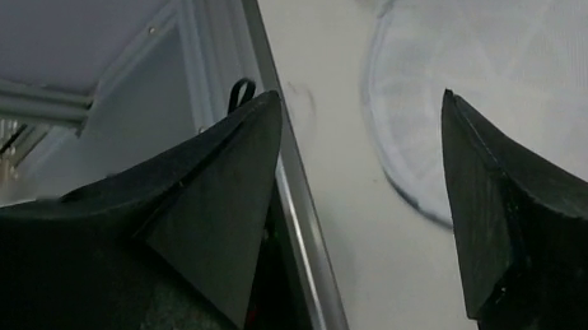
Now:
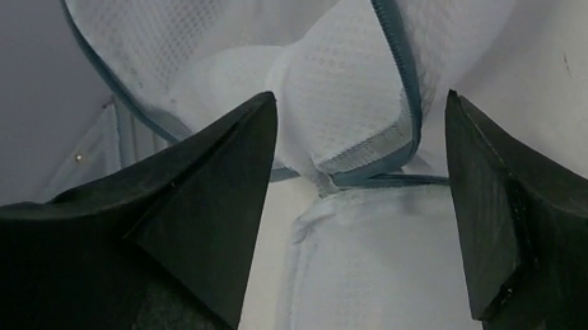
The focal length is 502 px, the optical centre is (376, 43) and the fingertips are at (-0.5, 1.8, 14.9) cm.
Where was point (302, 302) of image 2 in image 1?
[378, 60]
